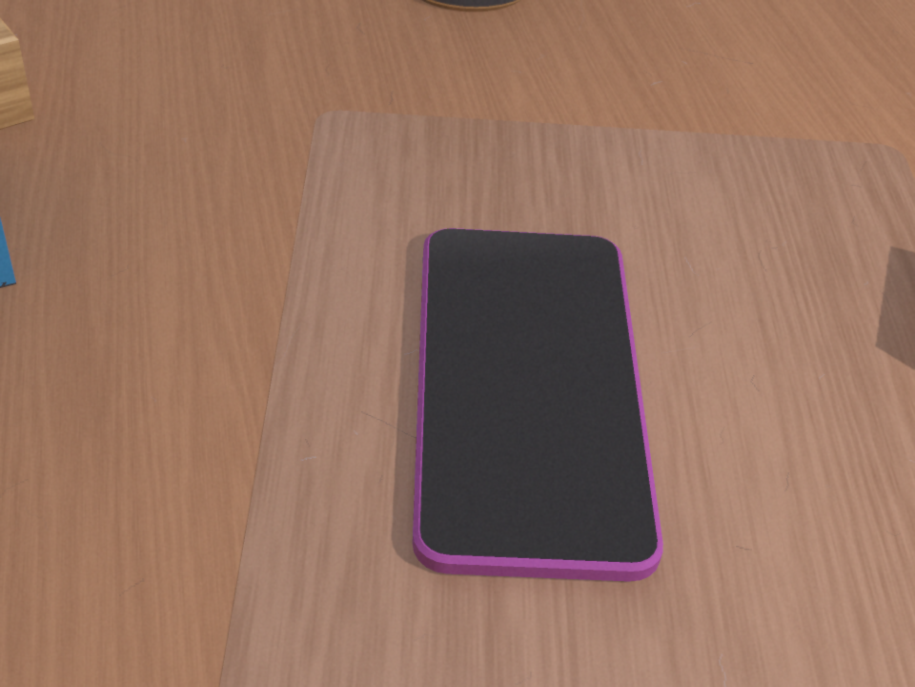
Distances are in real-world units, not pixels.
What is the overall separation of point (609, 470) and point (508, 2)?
298 millimetres

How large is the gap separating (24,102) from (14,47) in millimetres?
25

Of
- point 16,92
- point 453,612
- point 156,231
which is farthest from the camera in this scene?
point 16,92

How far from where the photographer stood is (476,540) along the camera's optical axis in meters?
0.364

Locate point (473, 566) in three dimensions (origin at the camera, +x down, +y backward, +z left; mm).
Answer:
(65, -361, -5)

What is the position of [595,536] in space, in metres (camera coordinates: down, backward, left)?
(0.057, -0.368, -0.041)

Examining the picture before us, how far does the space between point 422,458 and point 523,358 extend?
0.057 metres

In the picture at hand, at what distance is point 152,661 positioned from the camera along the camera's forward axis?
338mm

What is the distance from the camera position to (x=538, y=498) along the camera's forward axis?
0.377 metres

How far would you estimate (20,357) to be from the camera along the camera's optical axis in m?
0.417

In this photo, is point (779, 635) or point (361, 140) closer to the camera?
point (779, 635)

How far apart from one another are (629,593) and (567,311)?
11.3 cm

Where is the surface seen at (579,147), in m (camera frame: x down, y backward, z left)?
(-0.083, -0.526, -0.052)

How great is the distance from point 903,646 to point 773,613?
0.122 feet

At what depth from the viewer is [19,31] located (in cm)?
56.4

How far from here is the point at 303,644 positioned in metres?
0.345

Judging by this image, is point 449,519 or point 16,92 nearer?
point 449,519

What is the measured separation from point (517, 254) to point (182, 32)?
0.217 metres

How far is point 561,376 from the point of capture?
41.5cm

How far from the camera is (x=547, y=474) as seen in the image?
1.261ft

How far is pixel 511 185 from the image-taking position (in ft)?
1.653

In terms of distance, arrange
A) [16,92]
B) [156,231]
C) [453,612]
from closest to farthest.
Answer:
1. [453,612]
2. [156,231]
3. [16,92]
